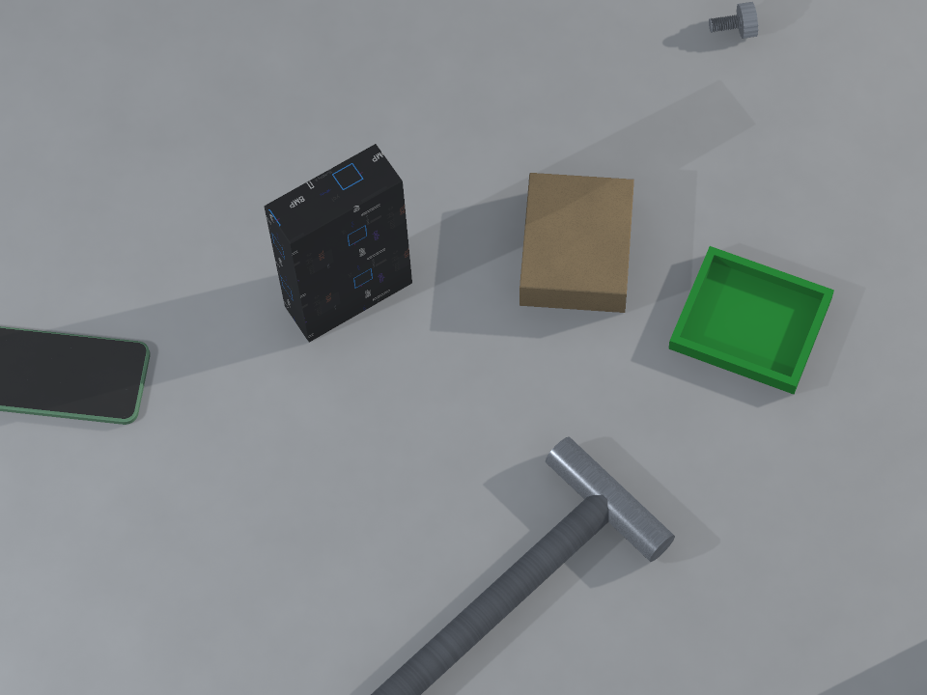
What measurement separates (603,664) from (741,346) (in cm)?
27.8

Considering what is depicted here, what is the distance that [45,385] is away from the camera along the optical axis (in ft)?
6.07

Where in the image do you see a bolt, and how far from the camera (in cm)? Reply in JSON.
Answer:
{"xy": [739, 21], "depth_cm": 196.4}

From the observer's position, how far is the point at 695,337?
73.25 inches

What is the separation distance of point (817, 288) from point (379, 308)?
1.119 ft

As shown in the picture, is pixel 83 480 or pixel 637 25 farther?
pixel 637 25

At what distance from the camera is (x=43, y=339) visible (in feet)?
6.13

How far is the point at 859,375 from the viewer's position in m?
1.85

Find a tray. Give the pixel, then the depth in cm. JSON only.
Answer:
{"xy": [751, 319], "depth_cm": 186.6}

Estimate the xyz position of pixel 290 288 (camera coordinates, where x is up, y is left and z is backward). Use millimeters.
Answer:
(45, 131, -1816)

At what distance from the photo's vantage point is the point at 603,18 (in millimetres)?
1989

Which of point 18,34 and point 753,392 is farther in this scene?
point 18,34

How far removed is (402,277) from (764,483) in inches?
12.65

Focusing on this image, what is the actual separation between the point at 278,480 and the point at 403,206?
0.759ft

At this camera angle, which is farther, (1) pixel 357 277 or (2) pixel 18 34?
(2) pixel 18 34

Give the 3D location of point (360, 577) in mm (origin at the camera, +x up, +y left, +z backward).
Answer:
(-171, 76, -1787)

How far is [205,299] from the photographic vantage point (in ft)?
6.19

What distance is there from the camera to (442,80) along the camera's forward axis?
1.97 meters

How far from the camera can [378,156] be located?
1.75 m
